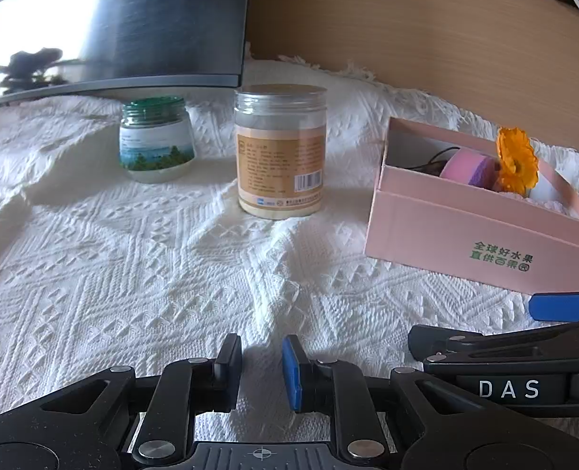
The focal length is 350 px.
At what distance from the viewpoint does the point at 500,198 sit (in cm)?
20.3

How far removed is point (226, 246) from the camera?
0.819 feet

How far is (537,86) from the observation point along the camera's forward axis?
378 millimetres

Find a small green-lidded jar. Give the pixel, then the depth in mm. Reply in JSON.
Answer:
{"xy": [156, 140], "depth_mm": 321}

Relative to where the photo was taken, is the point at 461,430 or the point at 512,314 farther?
the point at 512,314

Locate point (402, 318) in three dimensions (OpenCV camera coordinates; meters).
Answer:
(0.065, 0.047, 0.195)

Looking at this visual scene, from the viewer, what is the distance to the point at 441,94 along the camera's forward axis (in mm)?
447

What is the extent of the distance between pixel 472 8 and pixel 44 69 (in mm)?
711

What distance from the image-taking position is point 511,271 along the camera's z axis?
0.728 ft

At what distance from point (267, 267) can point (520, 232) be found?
0.17 m

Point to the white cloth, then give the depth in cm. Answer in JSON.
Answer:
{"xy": [70, 270], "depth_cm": 21.1}

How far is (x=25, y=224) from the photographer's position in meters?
0.26

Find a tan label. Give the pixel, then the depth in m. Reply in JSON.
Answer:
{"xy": [281, 152], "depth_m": 0.263}

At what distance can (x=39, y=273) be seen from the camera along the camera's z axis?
0.21 meters

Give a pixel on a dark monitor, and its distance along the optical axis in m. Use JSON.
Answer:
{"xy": [118, 20], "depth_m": 0.413}

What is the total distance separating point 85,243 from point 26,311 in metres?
0.08

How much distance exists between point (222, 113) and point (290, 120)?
25.0cm

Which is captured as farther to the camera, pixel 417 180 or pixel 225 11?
pixel 225 11

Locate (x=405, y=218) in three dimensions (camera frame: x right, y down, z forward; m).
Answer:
(0.078, -0.011, 0.230)

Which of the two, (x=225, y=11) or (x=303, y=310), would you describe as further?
(x=225, y=11)

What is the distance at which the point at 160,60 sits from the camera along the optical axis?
0.42 metres
